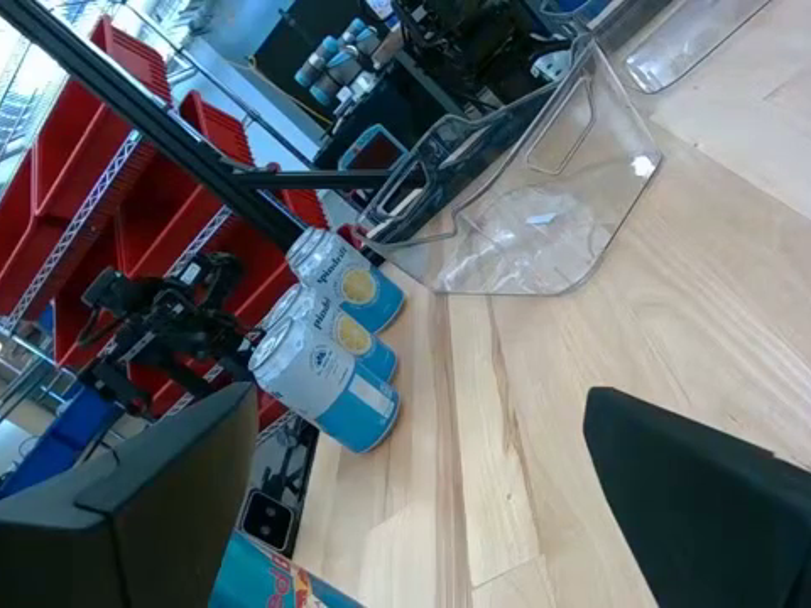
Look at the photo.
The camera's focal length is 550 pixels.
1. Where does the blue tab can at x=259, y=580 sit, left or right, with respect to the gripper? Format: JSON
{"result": "left"}
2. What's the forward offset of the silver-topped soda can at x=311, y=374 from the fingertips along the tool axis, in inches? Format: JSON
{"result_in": 11.3}
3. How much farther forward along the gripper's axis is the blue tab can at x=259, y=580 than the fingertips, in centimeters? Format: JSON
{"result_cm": 8.6}
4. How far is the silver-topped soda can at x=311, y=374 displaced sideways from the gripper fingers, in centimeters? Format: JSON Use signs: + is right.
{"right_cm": -5.8}
